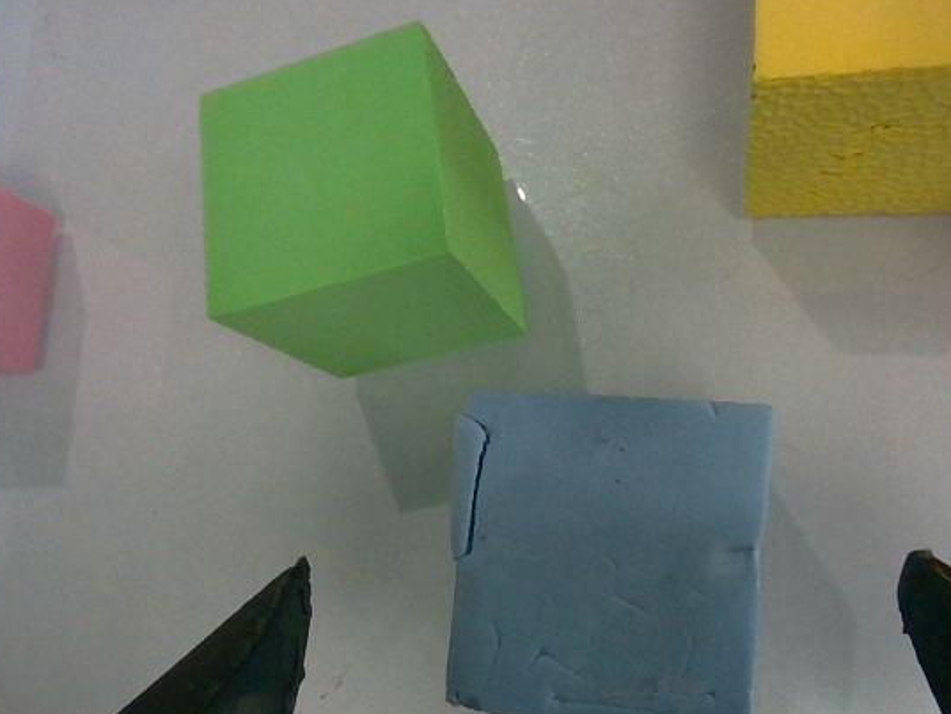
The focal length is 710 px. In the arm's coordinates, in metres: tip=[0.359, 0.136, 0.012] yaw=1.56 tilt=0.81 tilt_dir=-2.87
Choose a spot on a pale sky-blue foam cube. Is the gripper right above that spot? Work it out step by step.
Pale sky-blue foam cube: at (609, 571)
Going straight down, the gripper lands at: (603, 579)
Error right in the picture ≈ 0.001 m
Error up in the picture ≈ 0.002 m
Picture right, in the arm's axes = (cos(yaw), sin(yaw)) = (cos(1.56), sin(1.56)) = (0.011, 1.000)
Picture up, in the arm's axes = (-sin(yaw), cos(yaw)) = (-1.000, 0.011)
Move = error right × picture right + error up × picture up = 0.001 × (0.011, 1.000) + 0.002 × (-1.000, 0.011) = (-0.002, 0.001) m
Target = tip + move = (0.359, 0.136) + (-0.002, 0.001) = (0.357, 0.137) m
Length of the move = √((-0.002)² + 0.001²) = 0.002 m
Lined up (within 0.02 m)? 0.002 < 0.02, so yes
